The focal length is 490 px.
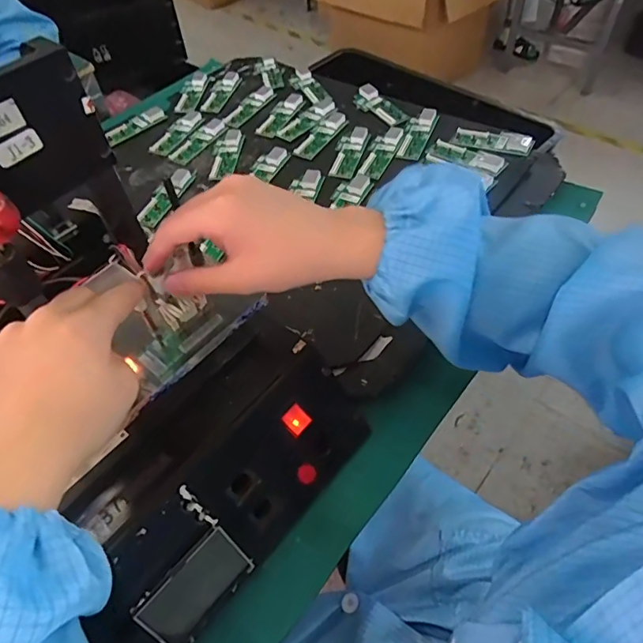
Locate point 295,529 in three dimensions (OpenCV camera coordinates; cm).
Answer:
(-2.1, 16.5, 39.1)

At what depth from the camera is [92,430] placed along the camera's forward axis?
238 millimetres

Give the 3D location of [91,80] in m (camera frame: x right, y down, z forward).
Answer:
(-0.556, -0.580, 1.186)

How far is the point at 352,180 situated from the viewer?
609 millimetres

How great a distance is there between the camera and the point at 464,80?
7.739ft

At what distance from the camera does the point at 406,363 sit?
1.480 feet

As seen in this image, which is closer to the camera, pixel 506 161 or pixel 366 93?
pixel 506 161

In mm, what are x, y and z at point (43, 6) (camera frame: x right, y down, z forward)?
(-1063, -1202, 1877)

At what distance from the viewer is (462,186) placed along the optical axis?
11.81 inches

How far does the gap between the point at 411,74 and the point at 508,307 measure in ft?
3.202

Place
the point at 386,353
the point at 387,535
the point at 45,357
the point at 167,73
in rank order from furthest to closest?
the point at 167,73 > the point at 387,535 > the point at 386,353 > the point at 45,357

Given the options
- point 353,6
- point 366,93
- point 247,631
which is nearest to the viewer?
point 247,631

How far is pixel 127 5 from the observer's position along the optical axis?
69.34 inches

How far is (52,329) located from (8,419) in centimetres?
4.6

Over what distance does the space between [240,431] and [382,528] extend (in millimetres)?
291

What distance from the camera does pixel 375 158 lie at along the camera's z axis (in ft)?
2.093

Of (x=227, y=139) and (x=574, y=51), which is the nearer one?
(x=227, y=139)

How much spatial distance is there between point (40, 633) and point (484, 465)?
115.9 cm

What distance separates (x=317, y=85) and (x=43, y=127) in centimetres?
55.8

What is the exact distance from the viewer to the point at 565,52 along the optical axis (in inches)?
83.94

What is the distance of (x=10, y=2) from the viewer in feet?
2.450

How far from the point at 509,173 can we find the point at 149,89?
177.4cm
